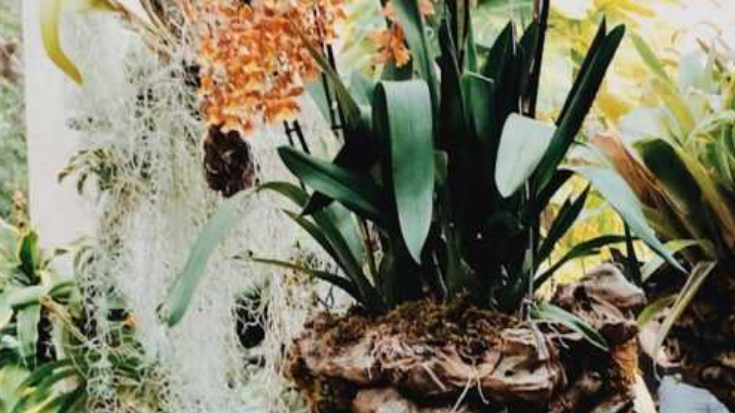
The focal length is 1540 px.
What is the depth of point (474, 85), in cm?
174.3
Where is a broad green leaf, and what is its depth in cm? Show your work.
Location: (410, 158)
Edge pixels: (404, 80), (419, 260)
Size in the image = √((419 - 404)² + (260 - 80)²) = 181 px
True size ≈ 19.2 cm
Distance = focal length × true size / size in the image = 1540 × 19.2 / 181 = 163.4 cm
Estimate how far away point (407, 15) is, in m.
1.761
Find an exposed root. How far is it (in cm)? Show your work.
Location: (469, 397)
Edge pixels: (315, 412), (630, 382)
Size in the image = √((630 - 315)² + (412 - 382)²) = 316 px
True size ≈ 35.3 cm
Distance = focal length × true size / size in the image = 1540 × 35.3 / 316 = 172.0 cm
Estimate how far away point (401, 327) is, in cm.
174.2
